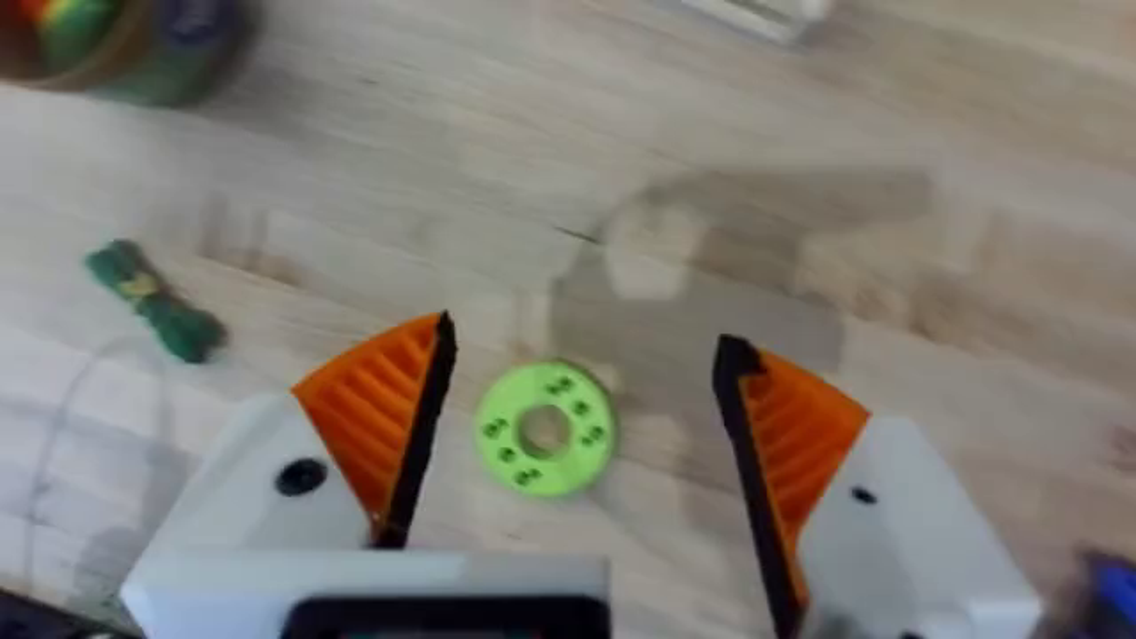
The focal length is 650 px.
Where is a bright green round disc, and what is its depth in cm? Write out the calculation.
Pixel: (545, 473)
Edges: (476, 429), (615, 429)
Size in the image = 615 − 476 = 139 px
Actual size ≈ 9.0 cm
Depth = focal length × actual size ÷ size in the image = 650 × 9.0 ÷ 139 = 42.1 cm
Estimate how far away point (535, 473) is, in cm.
42.4
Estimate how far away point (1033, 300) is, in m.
0.396
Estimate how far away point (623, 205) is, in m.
0.418
